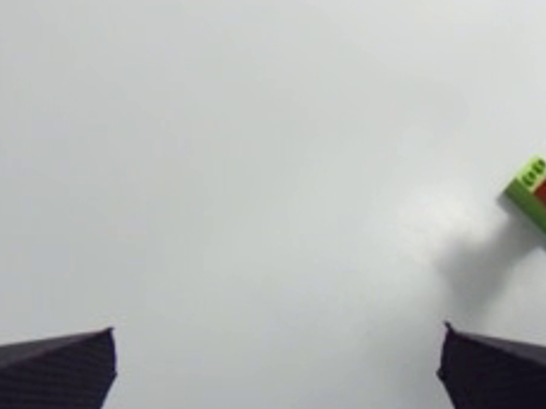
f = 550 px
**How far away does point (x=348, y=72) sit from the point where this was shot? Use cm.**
38.4 centimetres

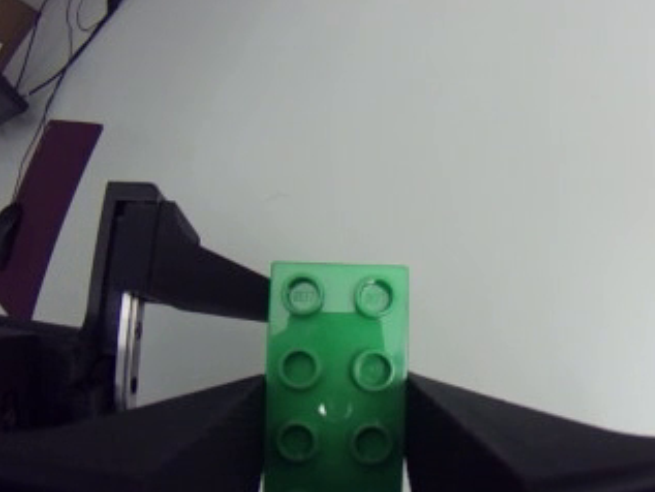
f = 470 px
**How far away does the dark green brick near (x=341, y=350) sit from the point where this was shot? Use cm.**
10.3 centimetres

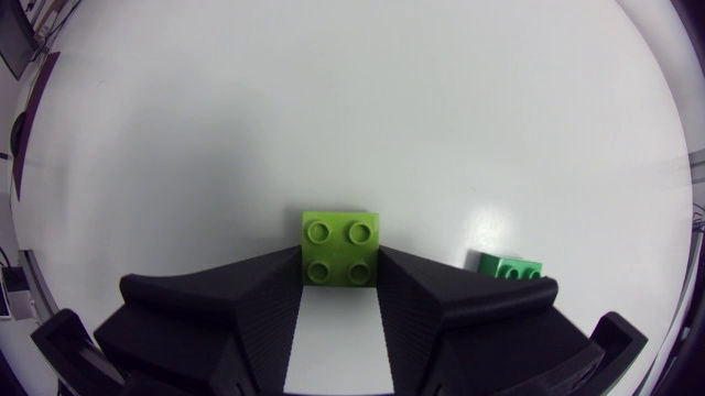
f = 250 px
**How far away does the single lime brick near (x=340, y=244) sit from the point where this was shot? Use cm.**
10.2 centimetres

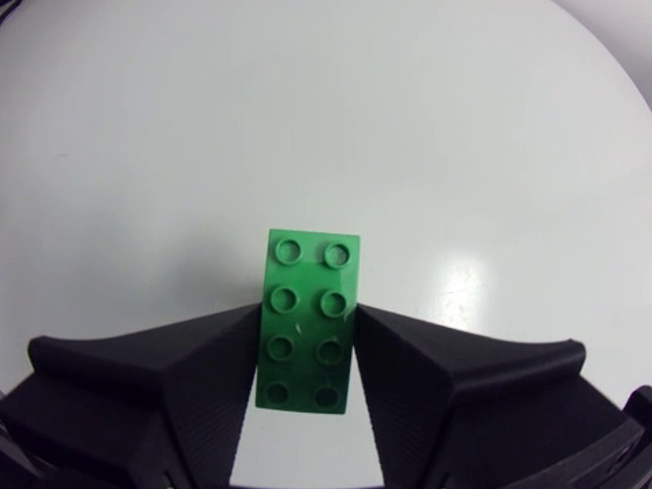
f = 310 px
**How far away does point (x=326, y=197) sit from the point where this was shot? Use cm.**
24.4 centimetres

